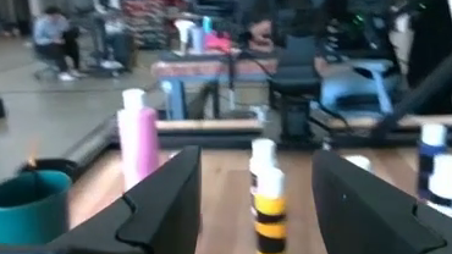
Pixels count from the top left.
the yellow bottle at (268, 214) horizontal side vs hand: right
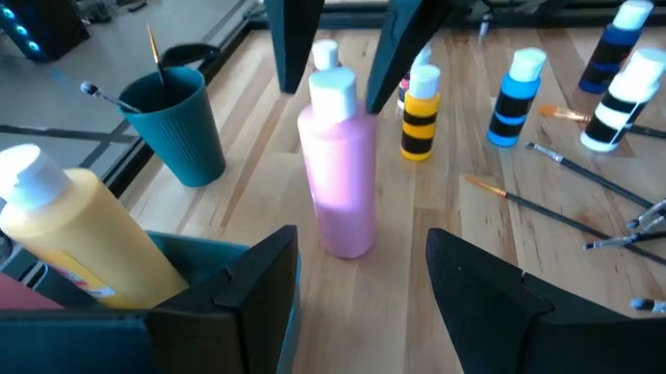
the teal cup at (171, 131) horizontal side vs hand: left
